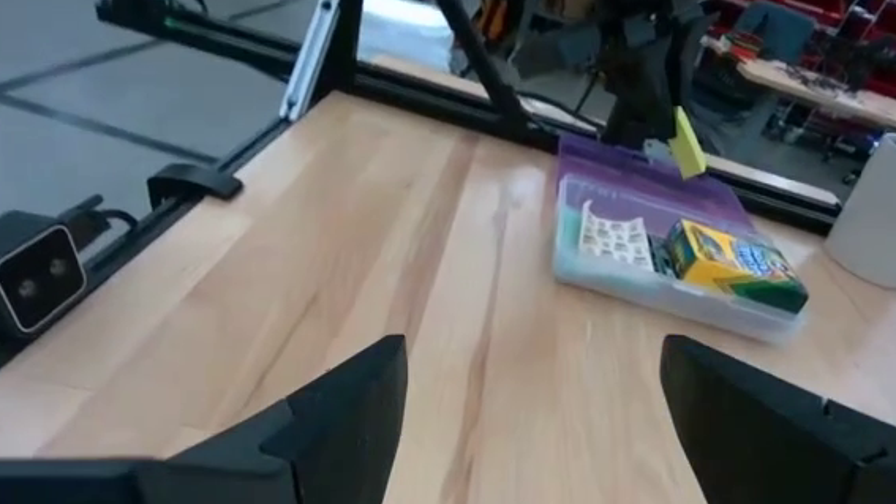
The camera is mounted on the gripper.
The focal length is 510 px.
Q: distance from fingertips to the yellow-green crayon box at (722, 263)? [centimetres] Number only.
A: 34.9
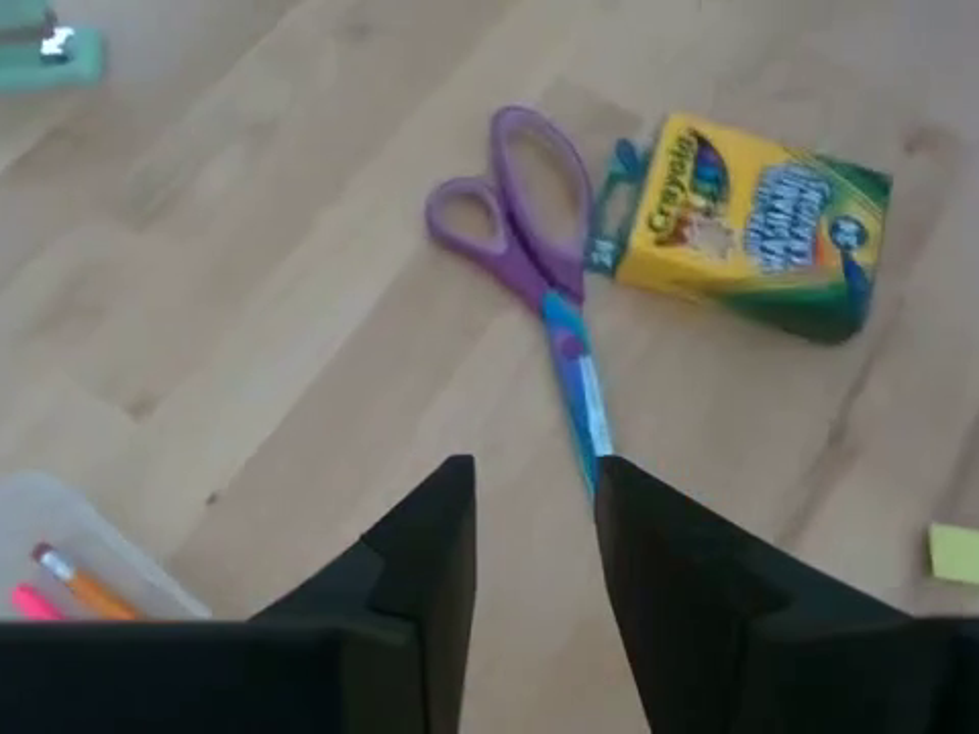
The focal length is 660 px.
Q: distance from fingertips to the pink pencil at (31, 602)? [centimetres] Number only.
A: 22.7
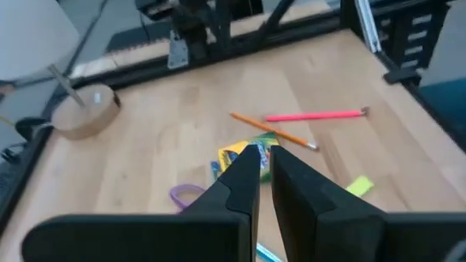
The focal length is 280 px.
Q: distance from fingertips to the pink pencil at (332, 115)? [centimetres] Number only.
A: 39.7
